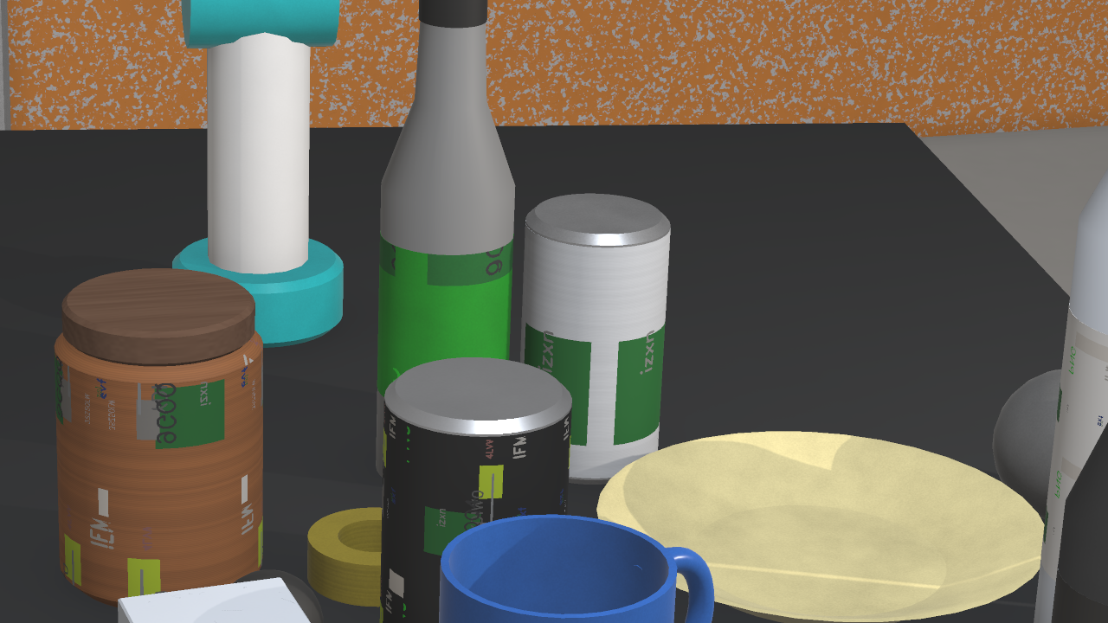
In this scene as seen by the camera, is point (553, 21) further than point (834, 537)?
Yes

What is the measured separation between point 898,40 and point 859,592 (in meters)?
2.924

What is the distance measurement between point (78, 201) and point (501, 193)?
1.570ft

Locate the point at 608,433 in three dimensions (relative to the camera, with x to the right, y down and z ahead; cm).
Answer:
(2.5, 5.6, 127.1)

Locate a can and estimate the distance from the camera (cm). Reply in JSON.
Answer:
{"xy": [599, 322], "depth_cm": 125.1}

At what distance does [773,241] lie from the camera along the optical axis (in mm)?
1617

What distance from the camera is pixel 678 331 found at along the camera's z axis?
1.473m

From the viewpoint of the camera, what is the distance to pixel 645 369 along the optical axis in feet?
4.168

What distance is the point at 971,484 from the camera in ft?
4.111

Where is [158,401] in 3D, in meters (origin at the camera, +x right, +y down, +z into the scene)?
(-0.157, 0.036, 1.107)

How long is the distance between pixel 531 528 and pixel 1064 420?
0.219 metres

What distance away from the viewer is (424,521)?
1.082 metres

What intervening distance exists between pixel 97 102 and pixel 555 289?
2.523 metres

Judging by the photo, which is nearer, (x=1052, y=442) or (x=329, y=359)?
(x=1052, y=442)

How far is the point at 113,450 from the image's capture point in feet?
3.664

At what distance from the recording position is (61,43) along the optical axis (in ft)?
11.955

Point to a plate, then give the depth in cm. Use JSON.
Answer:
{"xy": [831, 525], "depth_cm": 124.2}

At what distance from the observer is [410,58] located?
12.486 ft

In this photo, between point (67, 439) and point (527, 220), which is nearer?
point (67, 439)
